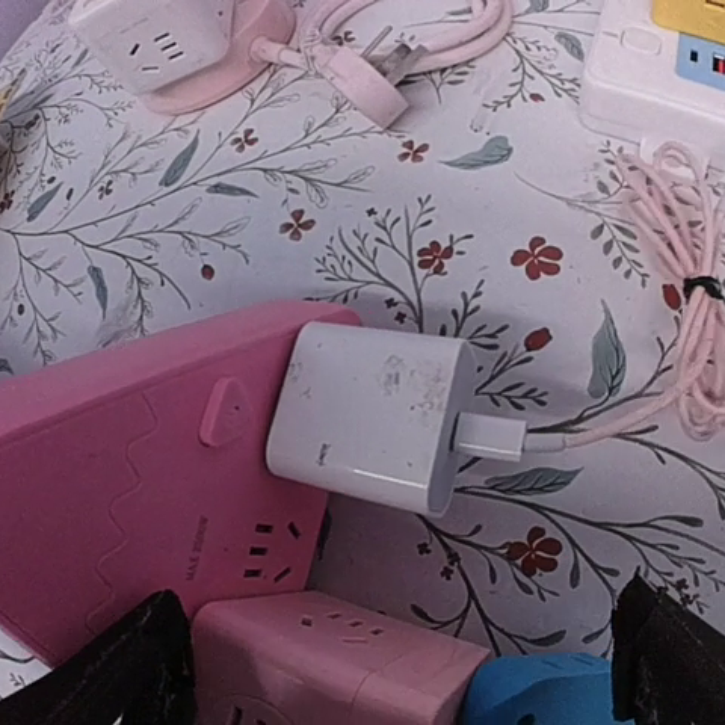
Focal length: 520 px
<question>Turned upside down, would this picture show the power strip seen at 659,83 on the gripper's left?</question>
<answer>Yes.</answer>
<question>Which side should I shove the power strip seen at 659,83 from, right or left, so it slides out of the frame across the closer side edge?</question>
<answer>Left.</answer>
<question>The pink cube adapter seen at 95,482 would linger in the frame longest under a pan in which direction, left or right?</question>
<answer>Left.</answer>
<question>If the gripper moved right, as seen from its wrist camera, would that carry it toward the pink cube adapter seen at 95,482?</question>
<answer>No.</answer>
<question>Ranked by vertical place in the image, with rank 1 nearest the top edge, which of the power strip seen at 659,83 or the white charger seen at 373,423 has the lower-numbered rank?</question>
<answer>The power strip.</answer>
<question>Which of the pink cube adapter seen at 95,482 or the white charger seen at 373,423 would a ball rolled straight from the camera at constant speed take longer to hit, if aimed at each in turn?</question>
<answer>The white charger.</answer>
